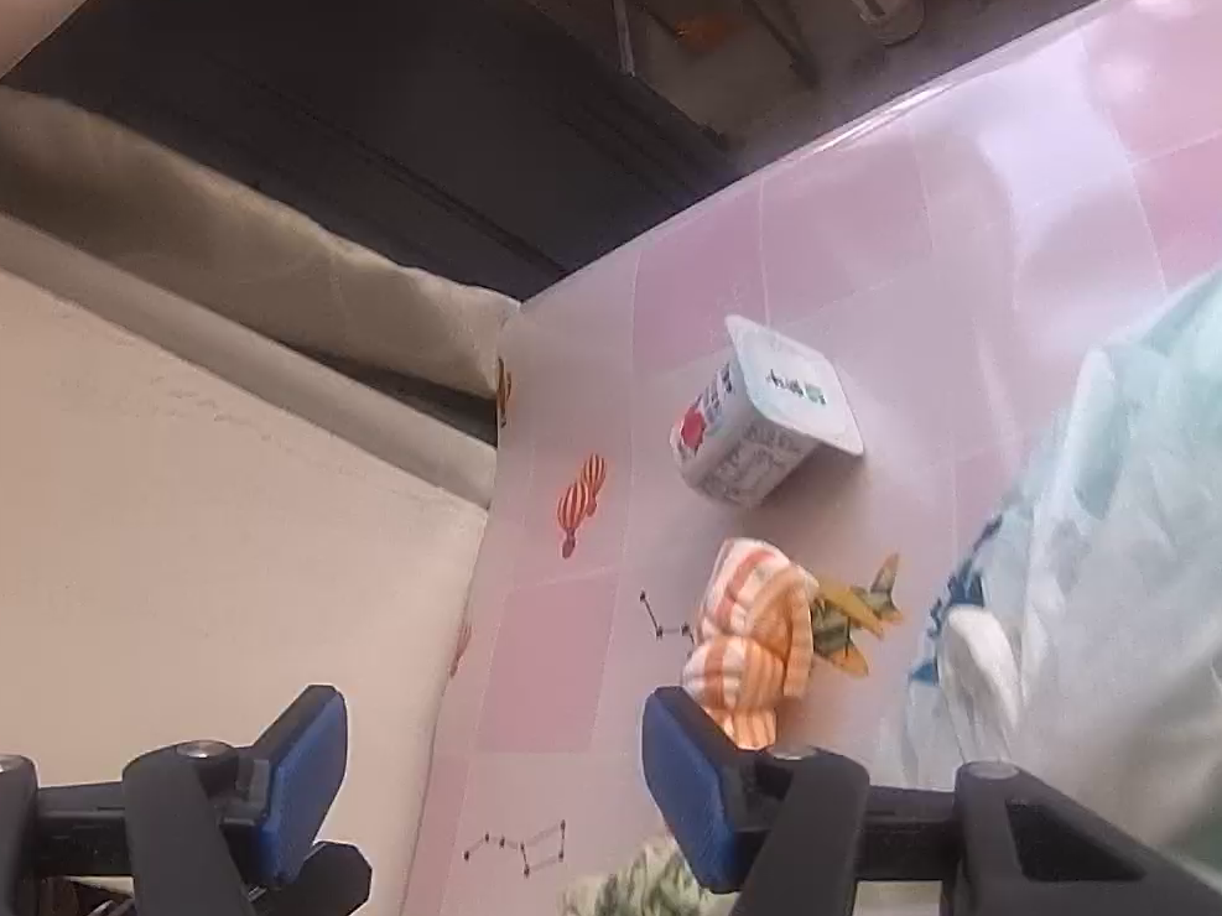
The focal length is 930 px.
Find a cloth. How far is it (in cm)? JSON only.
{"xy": [750, 646], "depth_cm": 33.6}
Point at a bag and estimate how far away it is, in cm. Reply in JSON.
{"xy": [1221, 541], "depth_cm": 14.6}
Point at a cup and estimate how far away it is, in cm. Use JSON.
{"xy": [769, 430], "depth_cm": 36.2}
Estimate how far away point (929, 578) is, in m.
0.326
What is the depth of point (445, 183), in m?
0.703
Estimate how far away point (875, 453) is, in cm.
36.9
